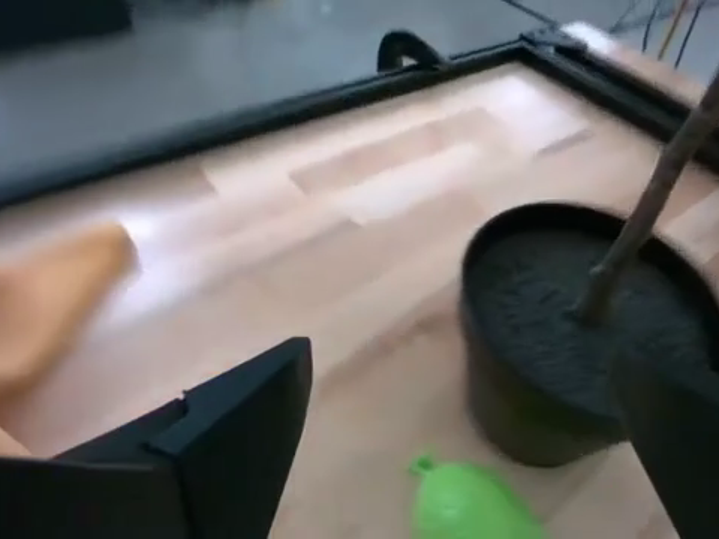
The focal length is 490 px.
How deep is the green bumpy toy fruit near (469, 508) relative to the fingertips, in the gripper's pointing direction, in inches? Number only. 3.9
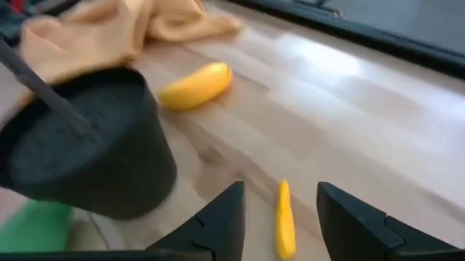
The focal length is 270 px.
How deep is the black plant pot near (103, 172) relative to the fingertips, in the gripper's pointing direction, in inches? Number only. 2.7
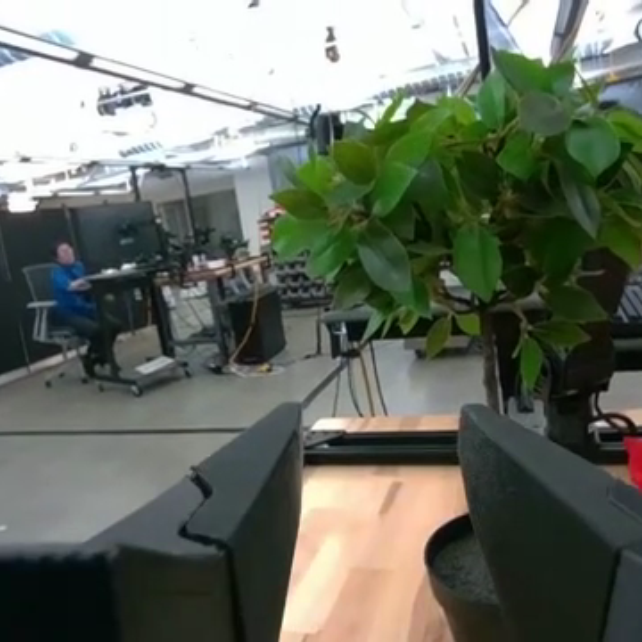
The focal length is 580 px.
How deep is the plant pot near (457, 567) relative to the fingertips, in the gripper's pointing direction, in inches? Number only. 10.9
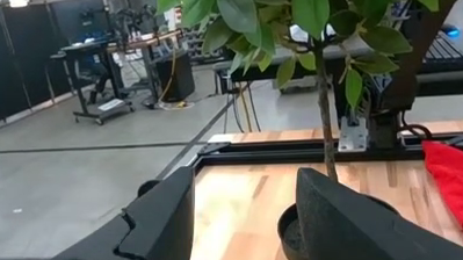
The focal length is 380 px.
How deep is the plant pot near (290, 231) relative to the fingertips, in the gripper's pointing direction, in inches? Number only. 10.8
